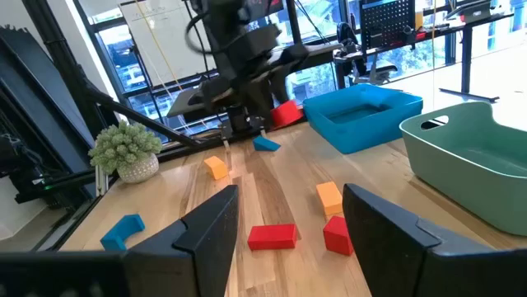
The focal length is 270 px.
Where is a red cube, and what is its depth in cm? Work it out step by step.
Pixel: (338, 239)
Edges: (331, 217), (341, 253)
Span in the image = sqrt((341 - 331)^2 + (253 - 217)^2) = 37 px
Physical span ≈ 4.1 cm
Depth = focal length * physical span / span in the image = 270 * 4.1 / 37 = 29.9 cm
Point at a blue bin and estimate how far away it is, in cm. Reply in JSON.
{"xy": [359, 106], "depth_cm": 74.7}
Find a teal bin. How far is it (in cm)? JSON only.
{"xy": [469, 144], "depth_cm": 41.9}
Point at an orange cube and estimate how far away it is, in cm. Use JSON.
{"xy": [216, 166], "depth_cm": 55.8}
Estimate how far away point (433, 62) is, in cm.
335.5
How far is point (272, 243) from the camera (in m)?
0.336
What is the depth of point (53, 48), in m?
0.604
